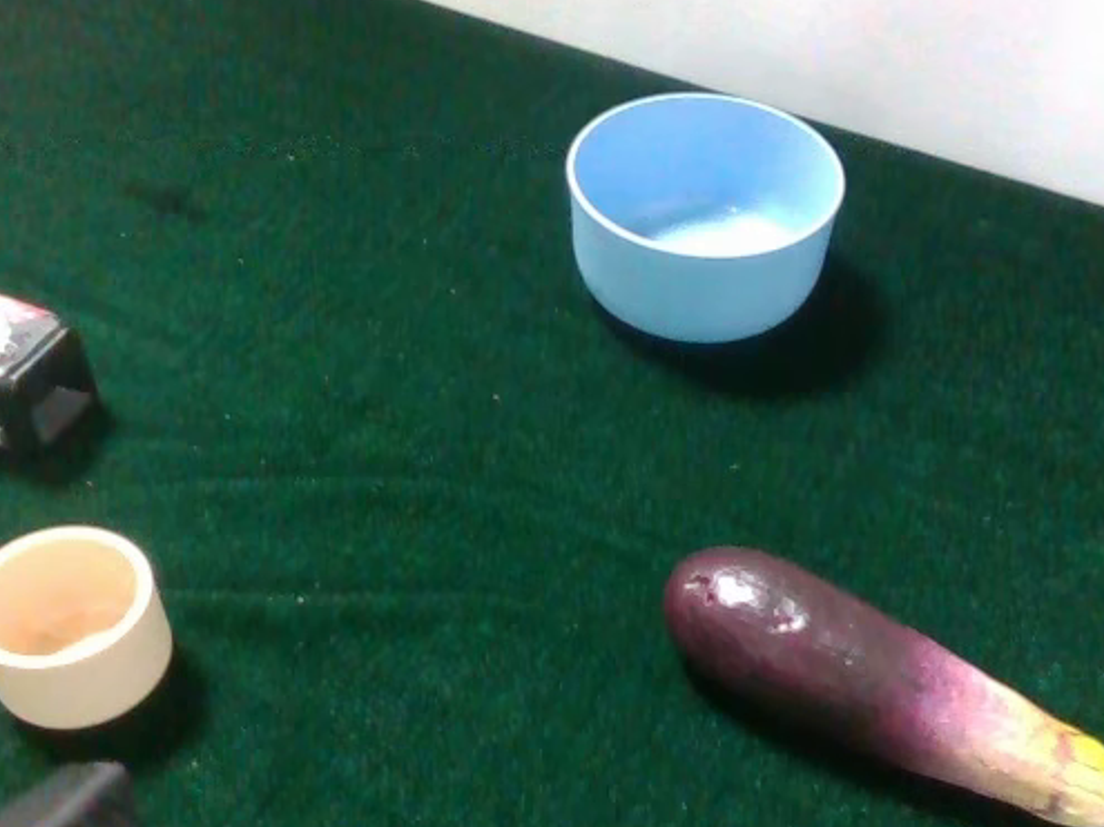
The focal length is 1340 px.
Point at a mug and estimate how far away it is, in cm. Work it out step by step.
Location: (63, 623)
Endpoints: (35, 534), (93, 724)
Size in pixels = sqrt((93 - 35)^2 + (724 - 534)^2) = 199 px
True size: about 6.4 cm
Distance from the camera = focal length * true size / size in pixels = 1340 * 6.4 / 199 = 43.1 cm
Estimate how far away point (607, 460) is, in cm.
52.3
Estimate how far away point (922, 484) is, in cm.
52.2
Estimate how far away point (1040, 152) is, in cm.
66.0
